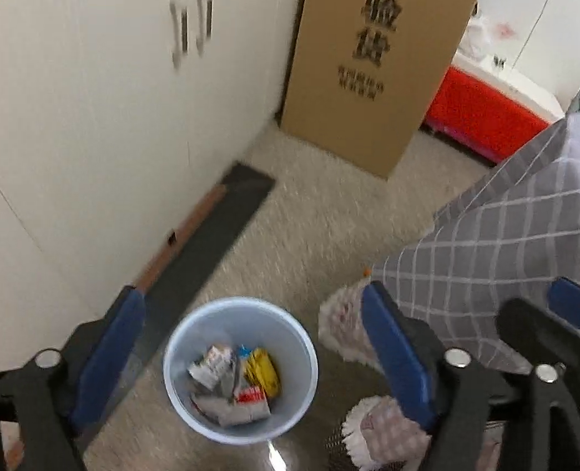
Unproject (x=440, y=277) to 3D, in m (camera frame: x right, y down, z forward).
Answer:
(0.174, 0.051, 0.365)

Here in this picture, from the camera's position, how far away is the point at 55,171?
386 mm

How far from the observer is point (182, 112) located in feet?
2.069

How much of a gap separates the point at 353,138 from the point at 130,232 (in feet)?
2.645

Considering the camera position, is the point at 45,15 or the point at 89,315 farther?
the point at 89,315

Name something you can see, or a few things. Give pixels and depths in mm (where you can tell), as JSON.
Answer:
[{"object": "pale blue waste bin", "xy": [175, 378]}, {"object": "tall cardboard box", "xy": [381, 45], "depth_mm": 849}, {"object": "frilly slipper", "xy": [381, 439], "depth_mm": 351}, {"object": "red bin", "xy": [478, 117], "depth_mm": 1228}]

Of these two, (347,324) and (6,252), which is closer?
(6,252)

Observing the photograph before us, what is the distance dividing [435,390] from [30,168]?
465 millimetres

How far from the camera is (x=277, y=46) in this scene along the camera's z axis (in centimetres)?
90.4

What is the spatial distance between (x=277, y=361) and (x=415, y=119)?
824 millimetres

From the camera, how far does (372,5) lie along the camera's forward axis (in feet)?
2.494

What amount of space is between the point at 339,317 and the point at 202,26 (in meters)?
0.602

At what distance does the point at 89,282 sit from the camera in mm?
600

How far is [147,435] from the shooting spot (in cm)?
67.3

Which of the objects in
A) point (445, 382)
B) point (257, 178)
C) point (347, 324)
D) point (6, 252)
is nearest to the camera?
point (445, 382)

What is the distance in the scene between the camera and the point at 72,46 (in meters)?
0.302

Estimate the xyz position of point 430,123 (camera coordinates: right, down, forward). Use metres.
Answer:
(0.635, -0.477, 1.368)

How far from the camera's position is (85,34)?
1.014ft
